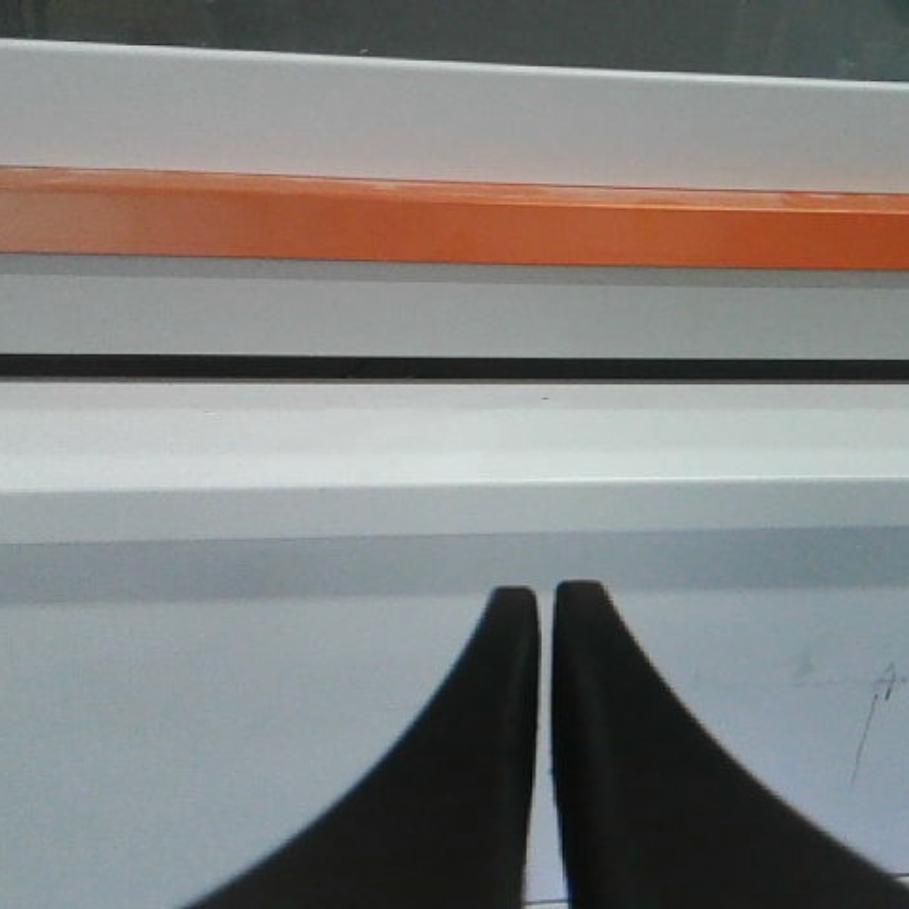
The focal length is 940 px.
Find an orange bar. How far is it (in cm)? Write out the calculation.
Location: (569, 216)
Opposite edges: (567, 264), (568, 188)
Size in the image = √((568 - 567)² + (264 - 188)²) = 76 px
Real size ≈ 2.5 cm
Depth = focal length × real size / size in the image = 940 × 2.5 / 76 = 30.9 cm
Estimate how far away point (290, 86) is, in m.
0.294
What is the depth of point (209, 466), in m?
0.287
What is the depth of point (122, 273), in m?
0.316
